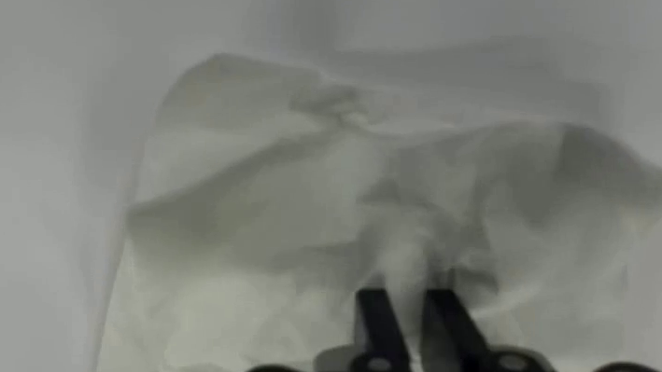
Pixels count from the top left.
Input: Say the depth of the spot at pixel [610, 105].
Output: 0.171 meters.
Input: What distance is the spot at pixel [632, 263] from the camera at?
Output: 0.180 meters.
Input: how far away is the spot at pixel [360, 65] from the camera in this shot
Output: 0.164 meters.
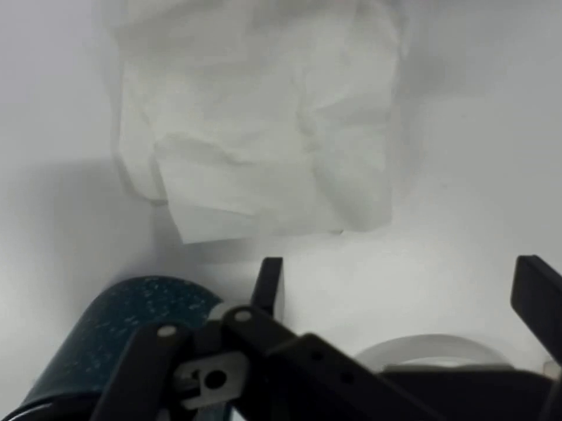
Input: Say the depth of the spot at pixel [228, 86].
Output: 0.206 meters.
Input: What distance is the spot at pixel [280, 233] from the camera at?
Output: 0.241 meters.
Input: how far away is the spot at pixel [523, 205] from the camera in this shot
Output: 0.230 meters.
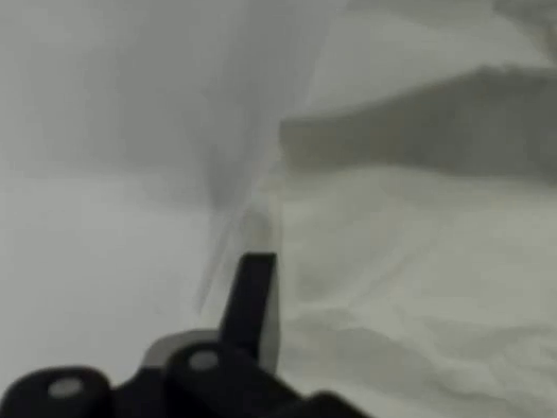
Input: Say the depth of the spot at pixel [466, 57].
Output: 0.150 meters.
Input: What distance is the spot at pixel [386, 285] from the camera at?
Output: 0.168 meters.
Input: how far away is the spot at pixel [335, 332] from the camera in this shot
Output: 0.171 meters.
